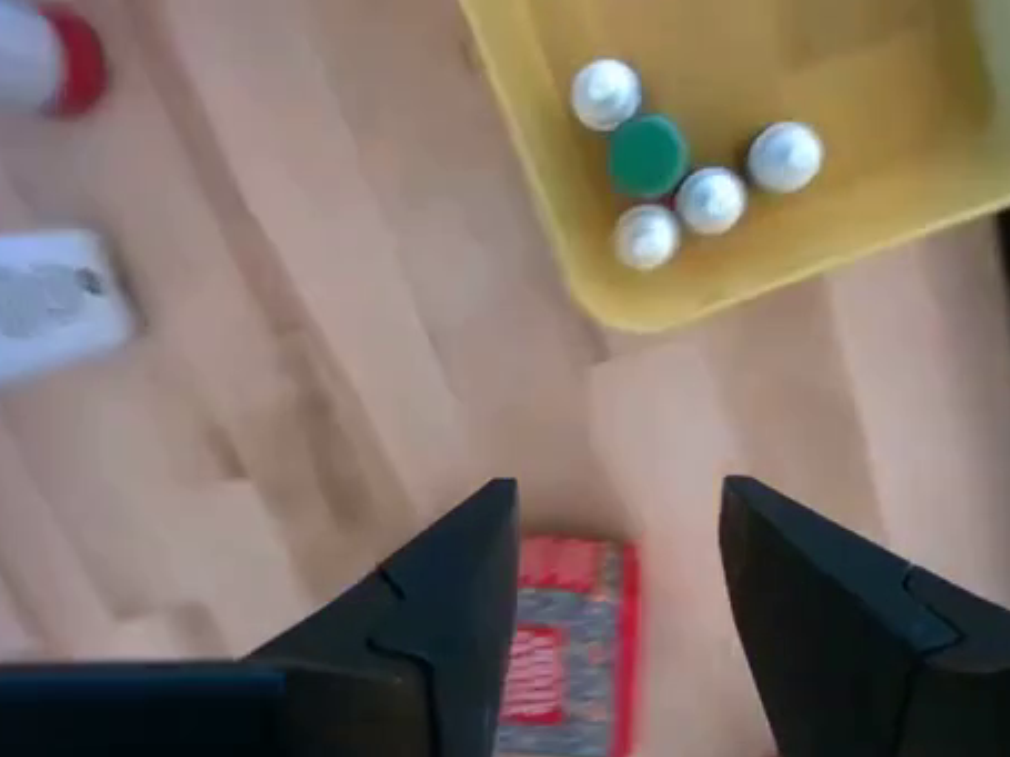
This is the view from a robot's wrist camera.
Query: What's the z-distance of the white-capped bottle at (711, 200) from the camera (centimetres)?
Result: 18.3 centimetres
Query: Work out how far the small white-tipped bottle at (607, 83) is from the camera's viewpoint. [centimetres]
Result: 18.1 centimetres
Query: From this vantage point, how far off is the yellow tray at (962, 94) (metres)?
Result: 0.208 metres
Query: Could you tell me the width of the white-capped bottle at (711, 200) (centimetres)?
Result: 1.8 centimetres
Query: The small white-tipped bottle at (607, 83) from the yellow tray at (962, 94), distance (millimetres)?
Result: 109 millimetres
